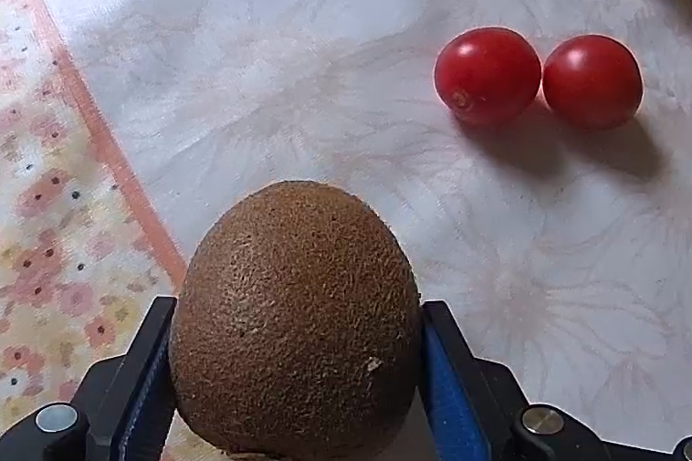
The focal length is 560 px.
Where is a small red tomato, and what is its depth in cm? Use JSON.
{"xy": [488, 75], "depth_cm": 15.1}
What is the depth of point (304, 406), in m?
0.088
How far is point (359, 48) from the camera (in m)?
0.181
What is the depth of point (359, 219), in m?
0.109
